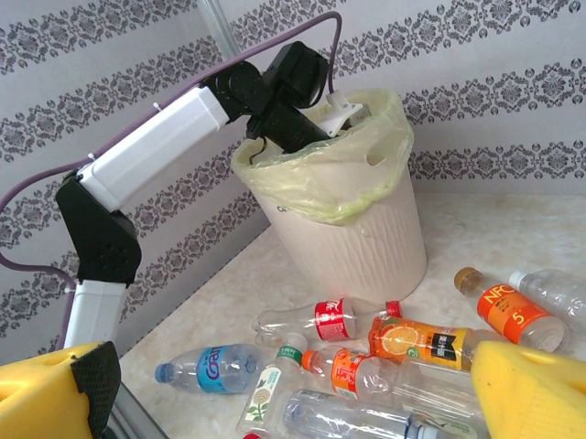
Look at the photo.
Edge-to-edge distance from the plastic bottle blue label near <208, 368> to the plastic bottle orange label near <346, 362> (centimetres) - 16.5 centimeters
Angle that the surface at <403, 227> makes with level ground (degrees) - 85°
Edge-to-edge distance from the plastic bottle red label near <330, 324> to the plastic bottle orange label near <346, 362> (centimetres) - 4.9 centimeters
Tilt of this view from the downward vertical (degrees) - 64°
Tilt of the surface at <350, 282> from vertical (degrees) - 5°
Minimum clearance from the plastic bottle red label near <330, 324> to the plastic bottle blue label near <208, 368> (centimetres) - 14.2 centimeters
